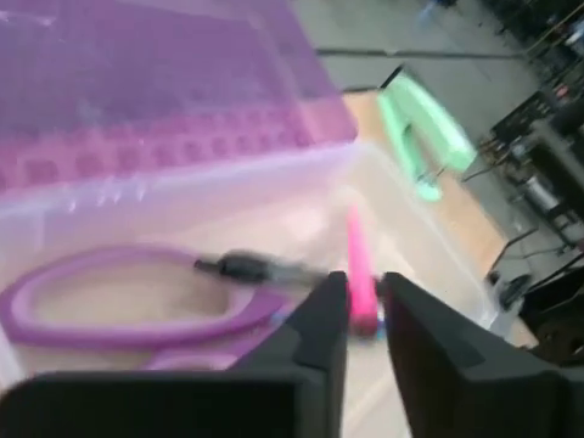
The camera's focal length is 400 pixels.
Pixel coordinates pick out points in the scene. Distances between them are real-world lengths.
Now find how far the spot at pixel (x=309, y=173) is from the spot at pixel (x=396, y=218).

about 7.2 cm

Between the spot at pixel (x=122, y=94) and the spot at pixel (x=391, y=152), which is at greater depth?

the spot at pixel (x=391, y=152)

What is the true 3D distance from the spot at pixel (x=122, y=94) to the spot at pixel (x=253, y=229)?

about 9.3 cm

i need the depth for the spot at pixel (x=17, y=183)

about 15.4 cm

How far off is the spot at pixel (x=240, y=152) from whoever took this picture?

about 22.4 cm

Say the depth of the spot at pixel (x=396, y=218).

about 24.0 cm

From the camera, how far is the spot at pixel (x=253, y=229)?

about 18.3 cm

What's the camera's distance to the spot at pixel (x=309, y=173)?

about 19.9 cm

